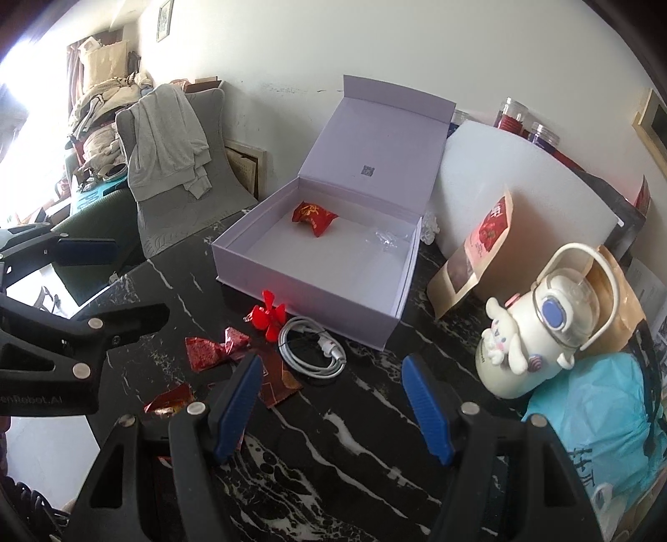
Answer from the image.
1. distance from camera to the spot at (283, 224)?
Close to 39.9 cm.
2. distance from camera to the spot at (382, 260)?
Close to 37.3 cm.
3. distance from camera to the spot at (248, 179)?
Close to 98.2 cm.
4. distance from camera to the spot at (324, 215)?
Close to 38.7 cm.
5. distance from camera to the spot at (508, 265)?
Close to 30.0 cm.
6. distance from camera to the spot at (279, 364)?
Close to 23.8 cm.
